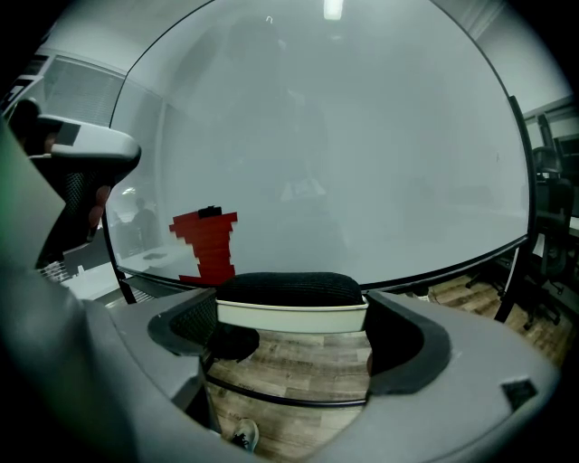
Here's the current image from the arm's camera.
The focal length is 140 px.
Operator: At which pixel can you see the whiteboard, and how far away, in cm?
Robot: column 344, row 136, 9.5 cm
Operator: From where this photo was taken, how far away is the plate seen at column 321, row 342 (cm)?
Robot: I don't see any plate in this image.
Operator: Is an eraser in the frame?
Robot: yes
